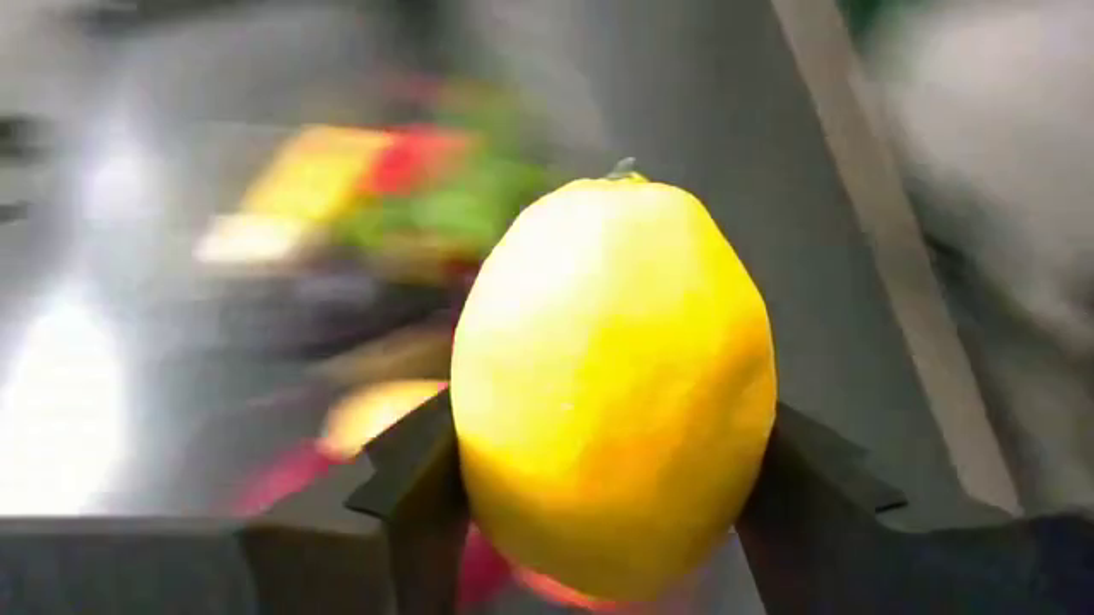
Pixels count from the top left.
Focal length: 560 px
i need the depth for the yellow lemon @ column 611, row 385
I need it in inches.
Looks like 2.8 in.
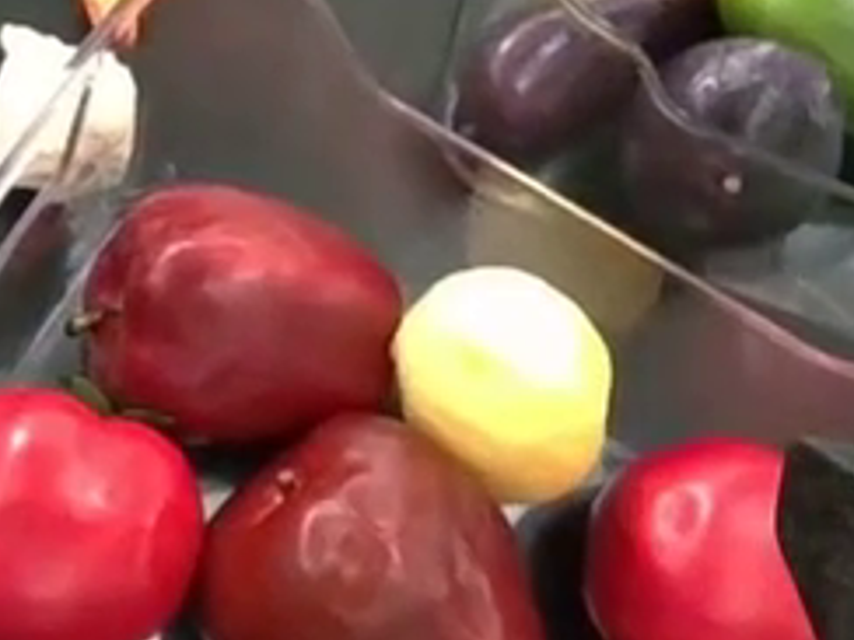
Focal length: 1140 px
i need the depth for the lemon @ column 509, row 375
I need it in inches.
Looks like 10.9 in.
